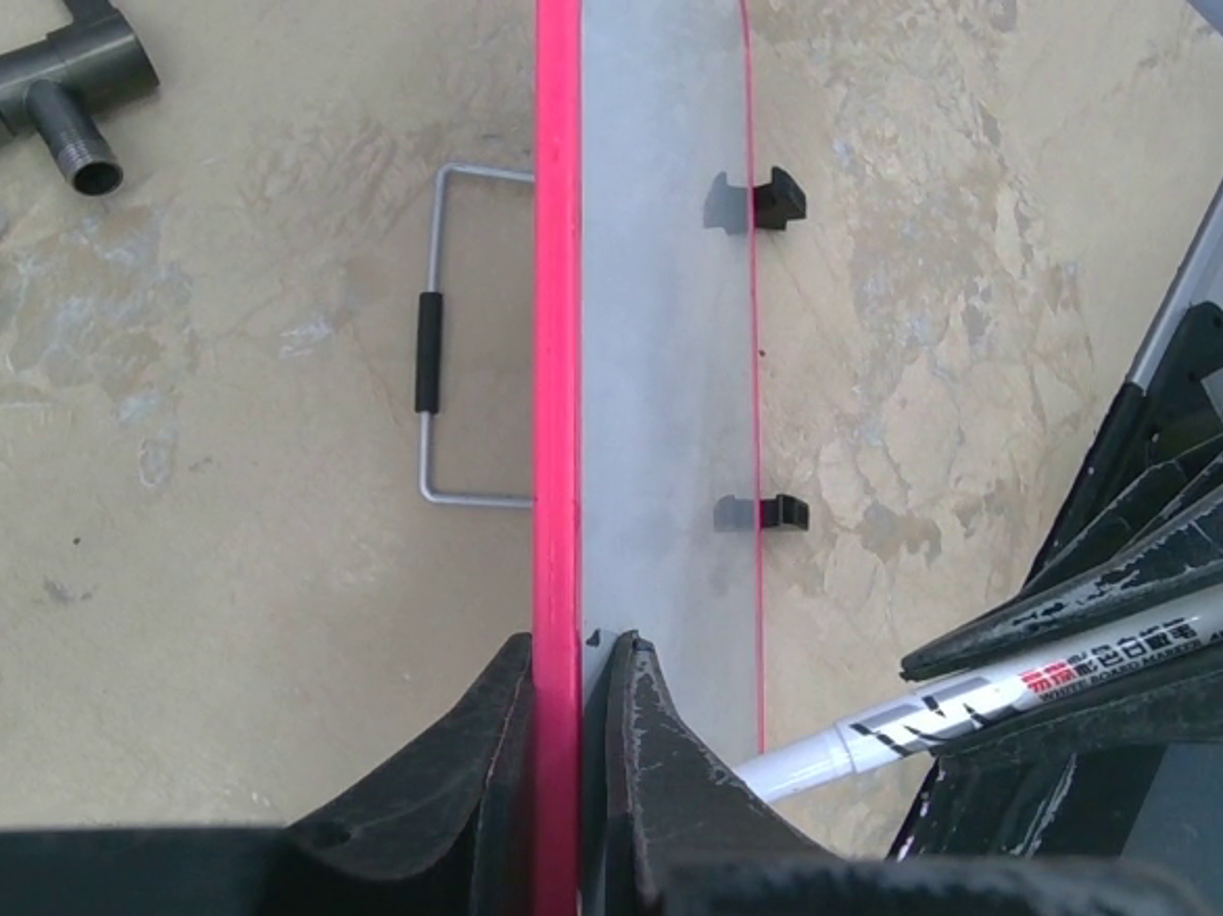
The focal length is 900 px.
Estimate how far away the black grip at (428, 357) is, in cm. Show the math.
Physical size ≈ 5.2 cm
Endpoints: (428, 293), (428, 412)
Size in the image = 412 − 293 = 119 px
Depth = focal length × physical size / size in the image = 900 × 5.2 / 119 = 39.3 cm
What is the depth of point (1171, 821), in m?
0.472
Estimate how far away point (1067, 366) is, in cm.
49.1
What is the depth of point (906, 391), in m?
0.460
